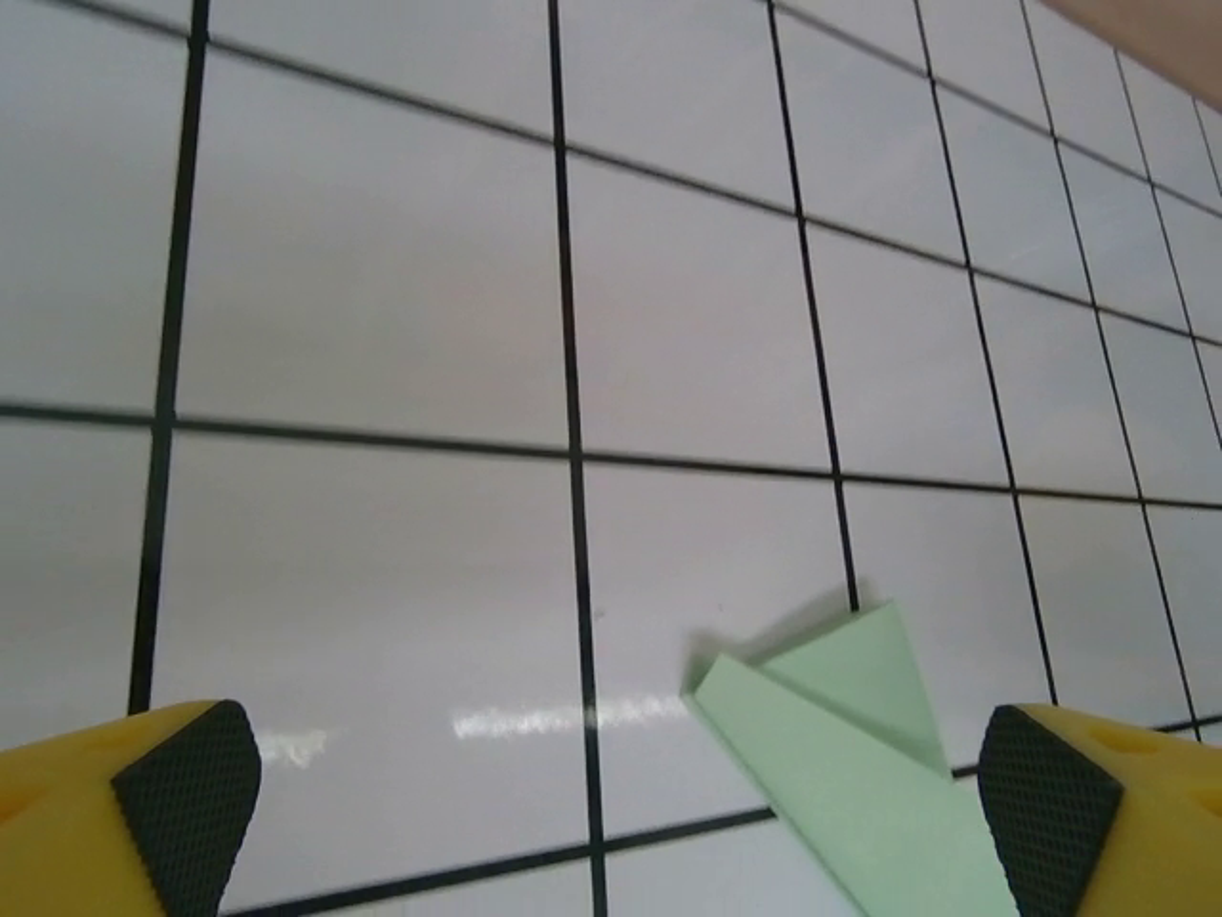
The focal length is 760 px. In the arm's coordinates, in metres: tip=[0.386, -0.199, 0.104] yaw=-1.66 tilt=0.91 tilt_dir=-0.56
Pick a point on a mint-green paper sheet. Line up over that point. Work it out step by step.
Mint-green paper sheet: pixel (829, 725)
Where the gripper would land: (406, 726)
Offset right in the image ~ 0.129 m
Offset up in the image ~ -0.001 m
Image right, in the arm's axes = (cos(yaw), sin(yaw)) = (cos(-1.66), sin(-1.66)) = (-0.089, -0.996)
Image up, in the arm's axes = (-sin(yaw), cos(yaw)) = (0.996, -0.089)
Move = offset right * image right + offset up * image up = 0.129 * (-0.089, -0.996) + (-0.001) * (0.996, -0.089) = (-0.012, -0.128) m
New position = tip + move = (0.386, -0.199) + (-0.012, -0.128) = (0.374, -0.327) m
Distance to move = sqrt((-0.012)**2 + (-0.128)**2) = 0.129 m
Lined up before the move (within 0.02 m)? 0.129 >= 0.02, so no
